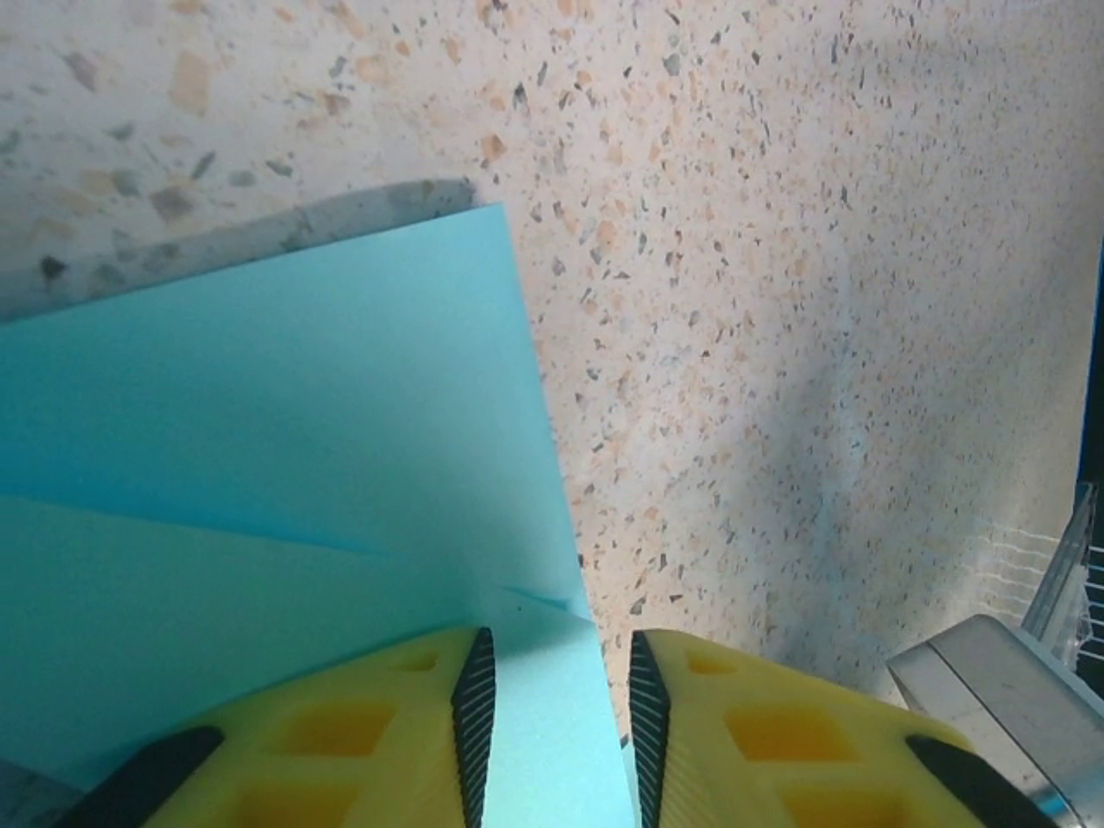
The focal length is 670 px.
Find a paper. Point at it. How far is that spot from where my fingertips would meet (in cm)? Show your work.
Where the fingertips would meet: at (561, 659), depth ≈ 9.3 cm
Paper: at (335, 395), depth ≈ 7.5 cm
Ahead = object depth - fingertip depth = 7.5 - 9.3 = -1.8 cm
Right of the fingertips ≈ -2.5 cm
Down from the fingertips ≈ -3.6 cm
Total distance = sqrt(ahead^2 + right^2 + down^2) = sqrt((-1.8)^2 + (-2.5)^2 + (-3.6)^2) = 4.7 cm
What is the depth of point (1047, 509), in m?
0.427
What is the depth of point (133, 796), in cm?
5.4
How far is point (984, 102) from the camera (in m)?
0.229
